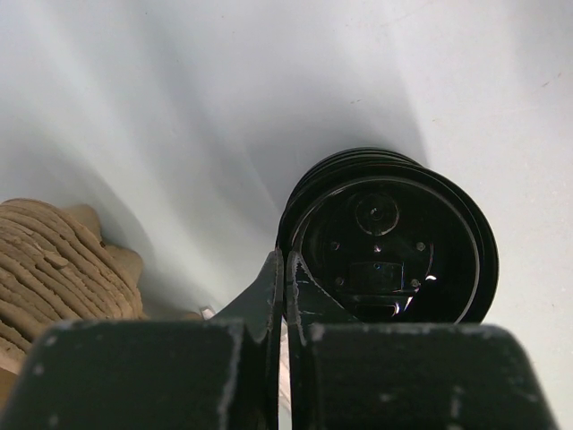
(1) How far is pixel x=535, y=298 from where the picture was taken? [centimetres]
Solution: 22.2 cm
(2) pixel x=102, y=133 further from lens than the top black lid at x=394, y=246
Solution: yes
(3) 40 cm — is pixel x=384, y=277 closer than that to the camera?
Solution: yes
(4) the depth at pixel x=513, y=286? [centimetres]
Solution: 22.0 cm
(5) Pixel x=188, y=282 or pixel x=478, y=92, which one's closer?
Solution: pixel x=478, y=92
